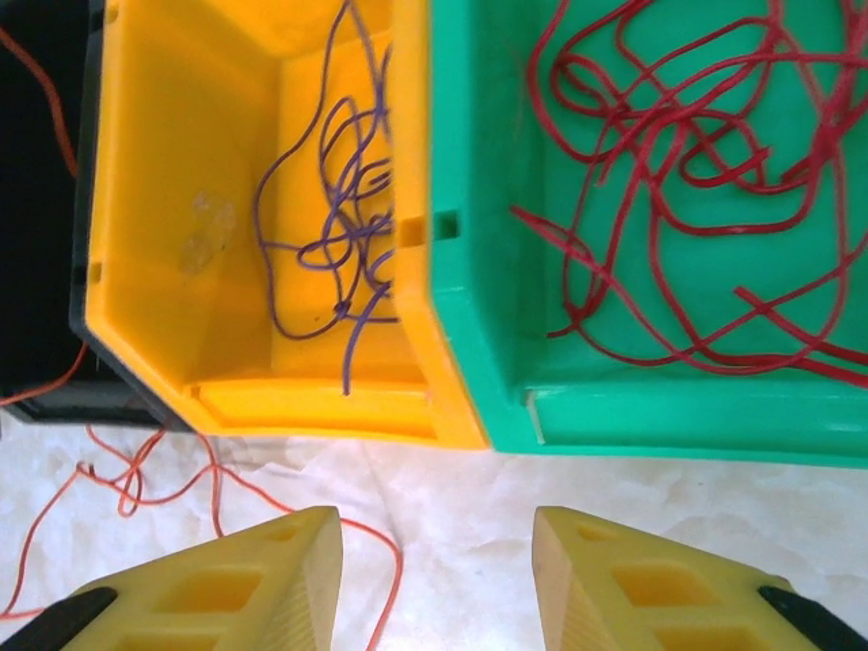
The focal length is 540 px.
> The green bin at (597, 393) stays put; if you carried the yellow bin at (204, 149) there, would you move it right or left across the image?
Right
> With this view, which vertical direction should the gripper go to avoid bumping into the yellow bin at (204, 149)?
Down
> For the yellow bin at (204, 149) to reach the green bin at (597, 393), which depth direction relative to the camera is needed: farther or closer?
Closer
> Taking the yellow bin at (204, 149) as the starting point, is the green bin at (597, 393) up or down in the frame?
Down
